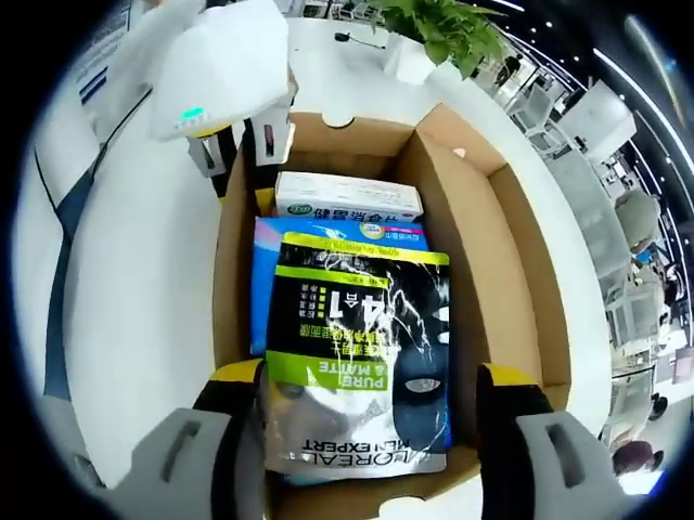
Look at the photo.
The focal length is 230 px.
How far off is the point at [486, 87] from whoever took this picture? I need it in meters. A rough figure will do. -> About 2.78 meters from the camera.
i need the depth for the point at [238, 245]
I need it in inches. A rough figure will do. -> Depth: 6 inches.
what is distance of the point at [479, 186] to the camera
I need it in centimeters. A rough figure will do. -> Roughly 23 centimeters from the viewpoint.
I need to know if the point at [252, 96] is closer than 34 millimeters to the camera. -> no
